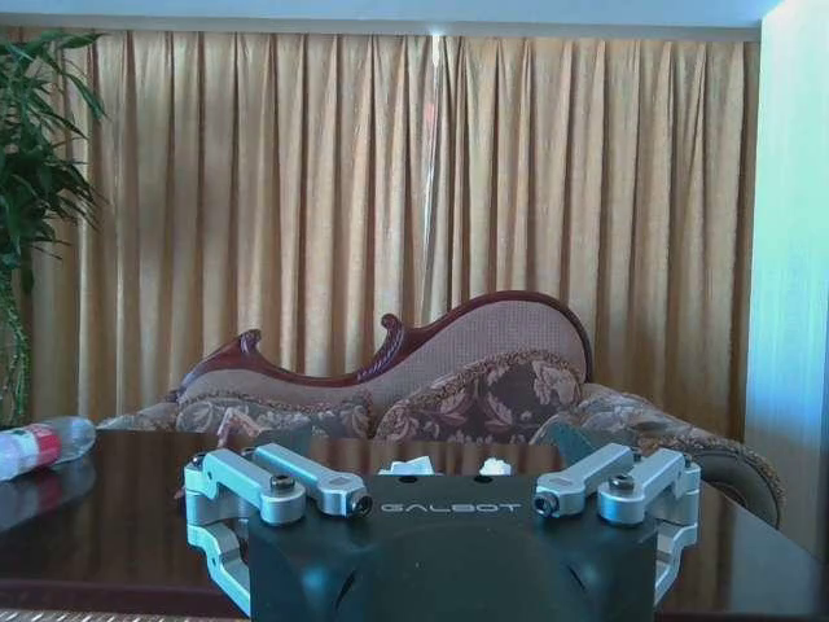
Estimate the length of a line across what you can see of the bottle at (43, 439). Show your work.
Physical span ≈ 5.7 cm
Edges: (39, 423), (50, 464)
Span in the image = √((50 − 39)² + (464 − 423)²) = 42 px
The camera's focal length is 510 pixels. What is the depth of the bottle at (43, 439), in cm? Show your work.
Depth = focal length × physical span ÷ span in the image = 510 × 5.7 ÷ 42 = 69.2 cm
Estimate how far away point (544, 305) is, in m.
2.00
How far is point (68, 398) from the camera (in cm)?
258.3
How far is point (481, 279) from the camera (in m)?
2.59
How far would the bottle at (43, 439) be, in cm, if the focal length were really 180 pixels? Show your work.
Depth = focal length × physical span ÷ span in the image = 180 × 5.7 ÷ 42 = 24.4 cm
